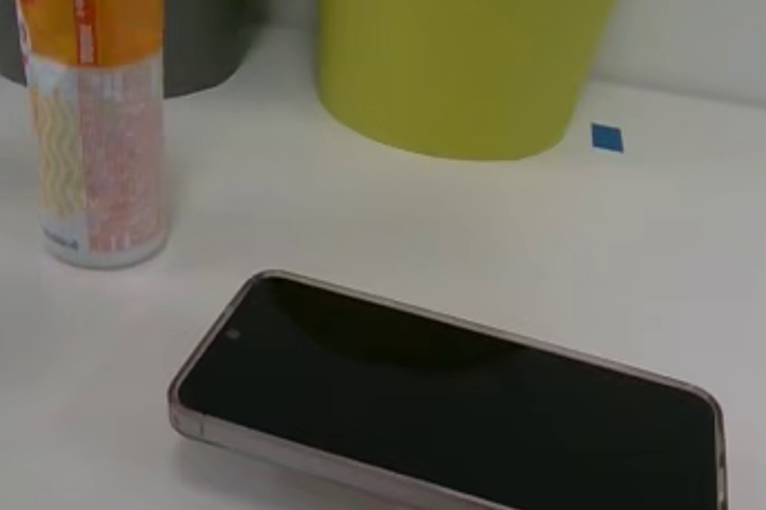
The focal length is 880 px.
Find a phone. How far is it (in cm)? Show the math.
Location: (546, 446)
Endpoints: (204, 340), (723, 499)
Apparent size = sqrt((723 - 204)^2 + (499 - 340)^2) = 543 px
Physical size: about 16.1 cm
Depth = focal length * physical size / apparent size = 880 * 16.1 / 543 = 26.1 cm
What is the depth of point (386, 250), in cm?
40.6
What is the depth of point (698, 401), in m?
0.279
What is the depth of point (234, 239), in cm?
39.7
